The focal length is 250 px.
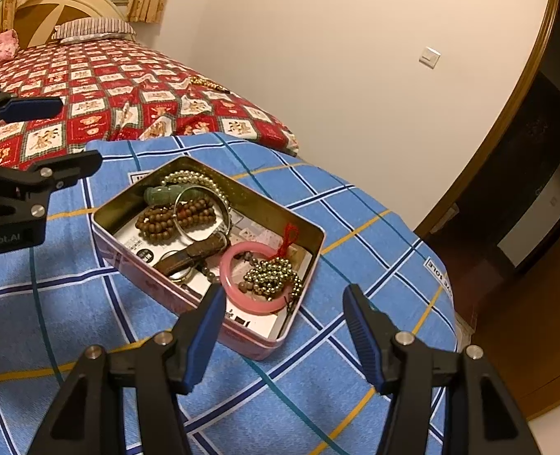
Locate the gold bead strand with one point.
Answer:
(274, 276)

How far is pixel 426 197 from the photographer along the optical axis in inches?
45.12

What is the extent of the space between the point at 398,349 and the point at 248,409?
0.15 metres

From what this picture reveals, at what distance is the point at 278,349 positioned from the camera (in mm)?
206

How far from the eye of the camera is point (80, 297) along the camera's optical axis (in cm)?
16.3

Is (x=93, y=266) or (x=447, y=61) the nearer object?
(x=93, y=266)

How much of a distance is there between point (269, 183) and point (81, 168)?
0.28m

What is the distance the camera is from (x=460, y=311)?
138.1 centimetres

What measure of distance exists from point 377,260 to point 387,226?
0.08 meters

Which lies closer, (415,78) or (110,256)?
(110,256)

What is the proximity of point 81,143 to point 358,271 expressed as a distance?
0.46m

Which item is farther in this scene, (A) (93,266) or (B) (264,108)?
(B) (264,108)

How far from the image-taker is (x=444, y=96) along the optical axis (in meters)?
0.89

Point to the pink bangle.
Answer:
(249,278)

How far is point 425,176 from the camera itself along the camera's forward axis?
111.0 centimetres

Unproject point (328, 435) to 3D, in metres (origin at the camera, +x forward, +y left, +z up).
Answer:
(0.155, -0.040, -0.174)

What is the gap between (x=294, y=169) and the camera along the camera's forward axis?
0.41 m

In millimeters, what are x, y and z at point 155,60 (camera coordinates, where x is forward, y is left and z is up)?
(772, 515, 683)

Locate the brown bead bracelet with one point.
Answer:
(175, 218)

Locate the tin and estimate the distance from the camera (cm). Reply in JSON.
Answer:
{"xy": [311, 233], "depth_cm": 28.2}

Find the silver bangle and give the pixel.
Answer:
(201, 212)

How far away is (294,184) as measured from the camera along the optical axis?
0.38 m
